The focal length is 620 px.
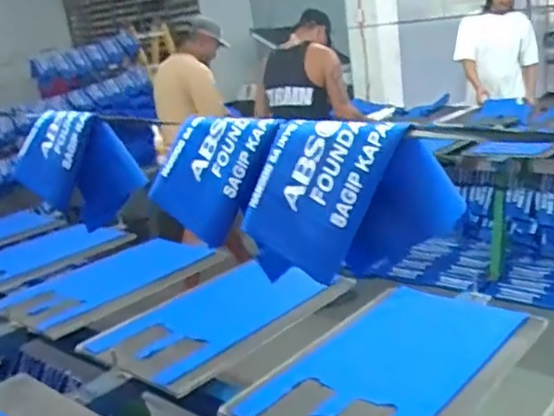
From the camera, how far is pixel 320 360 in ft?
4.17

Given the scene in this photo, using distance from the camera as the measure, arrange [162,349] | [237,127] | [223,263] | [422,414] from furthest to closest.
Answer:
[223,263] > [162,349] > [422,414] > [237,127]

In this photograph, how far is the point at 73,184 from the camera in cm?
108.8

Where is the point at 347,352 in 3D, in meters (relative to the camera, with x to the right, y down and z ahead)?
(0.148, 0.303, 1.291)

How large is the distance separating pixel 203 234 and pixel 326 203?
0.20 meters

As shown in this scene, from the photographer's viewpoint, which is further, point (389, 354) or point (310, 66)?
point (310, 66)

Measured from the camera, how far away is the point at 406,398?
43.87 inches

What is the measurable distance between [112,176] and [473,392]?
2.454 feet

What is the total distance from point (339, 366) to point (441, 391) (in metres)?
0.22

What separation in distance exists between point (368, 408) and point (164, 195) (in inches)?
21.73

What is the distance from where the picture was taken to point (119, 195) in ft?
3.64

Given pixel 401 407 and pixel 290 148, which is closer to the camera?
pixel 290 148

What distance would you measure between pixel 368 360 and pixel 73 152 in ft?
2.27

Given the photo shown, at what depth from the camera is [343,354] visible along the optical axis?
1.28m

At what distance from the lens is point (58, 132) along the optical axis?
1051 mm

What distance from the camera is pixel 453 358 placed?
1209mm

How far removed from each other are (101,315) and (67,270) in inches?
12.03

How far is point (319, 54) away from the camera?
2.88 metres

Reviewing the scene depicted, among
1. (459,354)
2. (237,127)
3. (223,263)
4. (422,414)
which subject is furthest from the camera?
(223,263)

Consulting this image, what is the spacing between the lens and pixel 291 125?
707mm

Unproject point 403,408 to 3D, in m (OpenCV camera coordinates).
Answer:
(0.225, 0.356, 1.087)

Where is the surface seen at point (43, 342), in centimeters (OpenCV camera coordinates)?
(-62.8, 36.3, 170.1)

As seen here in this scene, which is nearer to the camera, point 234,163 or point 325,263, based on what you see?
point 325,263
